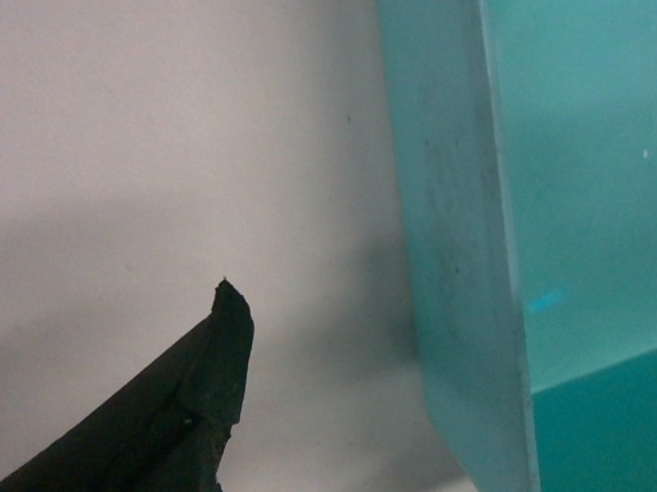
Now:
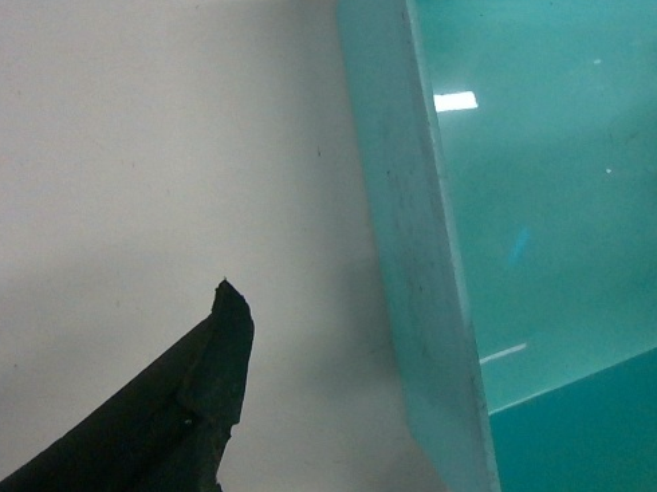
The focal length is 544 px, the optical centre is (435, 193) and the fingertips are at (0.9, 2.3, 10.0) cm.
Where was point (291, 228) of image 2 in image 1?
[316, 197]
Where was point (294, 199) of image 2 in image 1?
[320, 165]
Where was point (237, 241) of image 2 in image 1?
[259, 207]
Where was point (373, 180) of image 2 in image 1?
[405, 150]
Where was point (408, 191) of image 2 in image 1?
[450, 164]
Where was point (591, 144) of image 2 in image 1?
[632, 124]
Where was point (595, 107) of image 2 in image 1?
[638, 86]
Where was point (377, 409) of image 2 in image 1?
[393, 393]
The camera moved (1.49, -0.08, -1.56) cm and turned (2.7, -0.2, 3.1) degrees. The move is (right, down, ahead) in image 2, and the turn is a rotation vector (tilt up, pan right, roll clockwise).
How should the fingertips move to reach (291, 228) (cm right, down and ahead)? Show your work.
In image 1: (316, 197)
Lens distortion: small
Without the rotation = (316, 197) rotated by (-2.7, 0.2, -3.1) degrees = (319, 229)
Parallax in x = 319 - 291 = 28 px
Pixels from centre = 319 - 435 = -116 px
Depth = (focal length · move right - pixels from centre · move ahead) / parallax = (544 · 1.49 - (-116) · (-1.56)) / 28 = (810.56 - 180.96) / 28 = 629.6 / 28 = 22.5 cm
Right of the camera = (x - centre x) · depth / focal length = (291 - 435) · 22.5 / 544 = -6.0 cm
Down from the camera = (y - centre y) · depth / focal length = (228 - 193) · 22.5 / 544 = 1.4 cm
From the fingertips = (right, down, depth) - fingertips = (-6.0, 1.4, 22.5) - (0.9, 2.3, 10.0) = (-6.9, -0.9, 12.5) cm
Would the fingertips close on that exact spot? no
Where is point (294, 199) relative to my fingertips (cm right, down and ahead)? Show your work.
In image 1: (320, 165)
Lens distortion: small
Without the rotation = (320, 165) rotated by (-2.7, 0.2, -3.1) degrees = (321, 197)
Parallax in x = 321 - 294 = 27 px
Pixels from centre = 321 - 435 = -114 px
Depth = (focal length · move right - pixels from centre · move ahead) / parallax = (544 · 1.49 - (-114) · (-1.56)) / 27 = (810.56 - 177.84) / 27 = 632.72 / 27 = 23.4 cm
Right of the camera = (x - centre x) · depth / focal length = (294 - 435) · 23.4 / 544 = -6.1 cm
Down from the camera = (y - centre y) · depth / focal length = (199 - 193) · 23.4 / 544 = 0.3 cm
From the fingertips = (right, down, depth) - fingertips = (-6.1, 0.3, 23.4) - (0.9, 2.3, 10.0) = (-7.0, -2.0, 13.4) cm
Would the fingertips close on that exact spot? no
